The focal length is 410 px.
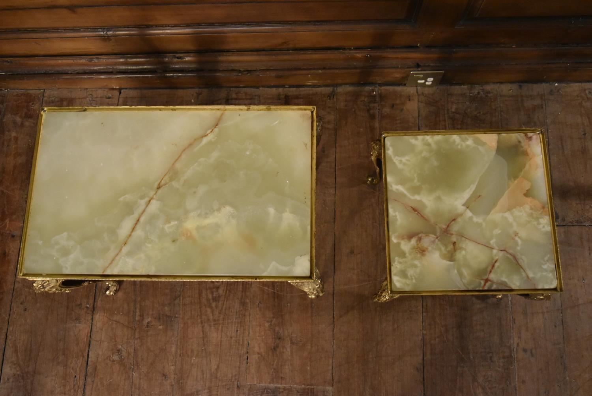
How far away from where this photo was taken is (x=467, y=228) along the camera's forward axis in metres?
1.35

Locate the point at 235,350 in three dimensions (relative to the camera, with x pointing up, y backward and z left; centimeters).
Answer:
(-64, -173, 26)

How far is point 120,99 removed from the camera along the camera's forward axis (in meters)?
1.96

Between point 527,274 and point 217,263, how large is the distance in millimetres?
1001

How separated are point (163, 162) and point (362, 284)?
3.12 ft

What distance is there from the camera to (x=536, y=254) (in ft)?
4.38

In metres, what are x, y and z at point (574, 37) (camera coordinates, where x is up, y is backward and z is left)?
(0.66, -1.69, -1.14)

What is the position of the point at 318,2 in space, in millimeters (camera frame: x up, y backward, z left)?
(710, -1497, -82)

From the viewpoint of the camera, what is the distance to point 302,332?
5.68 feet

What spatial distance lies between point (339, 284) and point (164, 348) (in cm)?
79

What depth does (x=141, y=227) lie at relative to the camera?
137 cm

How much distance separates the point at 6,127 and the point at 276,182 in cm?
145

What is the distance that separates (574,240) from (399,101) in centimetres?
96

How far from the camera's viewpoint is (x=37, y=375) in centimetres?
174

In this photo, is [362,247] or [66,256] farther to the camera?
[362,247]

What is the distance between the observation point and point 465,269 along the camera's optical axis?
1.33 meters

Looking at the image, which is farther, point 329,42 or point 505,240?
point 329,42

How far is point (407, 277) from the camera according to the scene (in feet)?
4.39

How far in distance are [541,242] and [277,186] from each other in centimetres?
88

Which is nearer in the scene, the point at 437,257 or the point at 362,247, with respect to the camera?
the point at 437,257

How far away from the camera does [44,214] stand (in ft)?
4.56
